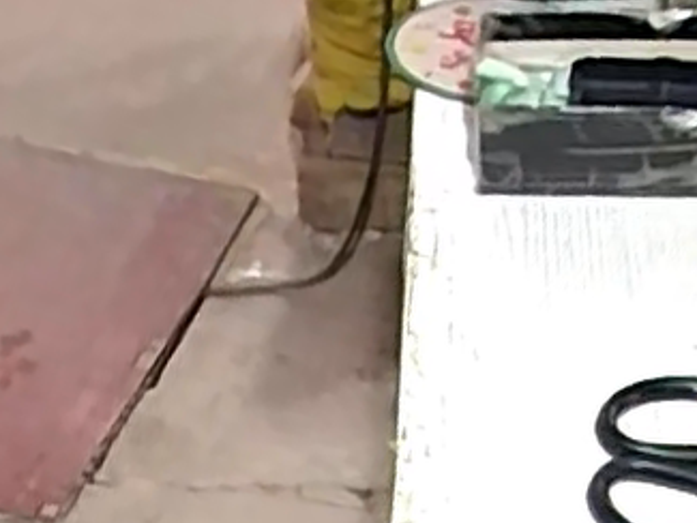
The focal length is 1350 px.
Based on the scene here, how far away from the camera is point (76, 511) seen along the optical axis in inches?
63.70

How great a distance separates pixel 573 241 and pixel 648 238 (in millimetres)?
42

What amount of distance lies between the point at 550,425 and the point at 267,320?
136.2 centimetres

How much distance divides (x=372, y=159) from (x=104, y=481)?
0.659 m

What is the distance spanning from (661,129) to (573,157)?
48 millimetres

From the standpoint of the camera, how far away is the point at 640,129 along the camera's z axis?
2.400 ft

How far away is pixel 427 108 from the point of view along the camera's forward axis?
830mm

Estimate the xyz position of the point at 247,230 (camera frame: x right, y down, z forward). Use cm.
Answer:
(-15.4, -4.7, 207.4)

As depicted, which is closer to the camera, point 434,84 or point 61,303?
point 434,84

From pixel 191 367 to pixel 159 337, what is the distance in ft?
0.235

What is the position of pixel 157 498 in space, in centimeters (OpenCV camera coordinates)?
(-23.2, 28.8, 162.9)

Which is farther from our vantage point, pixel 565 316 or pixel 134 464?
pixel 134 464

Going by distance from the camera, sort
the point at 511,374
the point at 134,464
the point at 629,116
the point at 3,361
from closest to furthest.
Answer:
the point at 511,374 → the point at 629,116 → the point at 134,464 → the point at 3,361

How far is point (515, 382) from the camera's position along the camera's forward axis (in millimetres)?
636

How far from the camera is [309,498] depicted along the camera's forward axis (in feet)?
5.468

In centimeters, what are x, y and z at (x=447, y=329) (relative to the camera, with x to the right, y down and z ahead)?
(4.9, 3.4, 67.1)

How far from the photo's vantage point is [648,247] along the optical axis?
0.726m

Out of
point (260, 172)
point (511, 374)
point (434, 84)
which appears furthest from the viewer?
point (260, 172)

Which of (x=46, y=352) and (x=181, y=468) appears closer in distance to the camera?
(x=181, y=468)

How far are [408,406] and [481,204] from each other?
0.547ft

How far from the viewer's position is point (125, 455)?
1673 millimetres

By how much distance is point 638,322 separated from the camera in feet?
2.186

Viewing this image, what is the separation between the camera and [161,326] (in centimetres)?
190.3
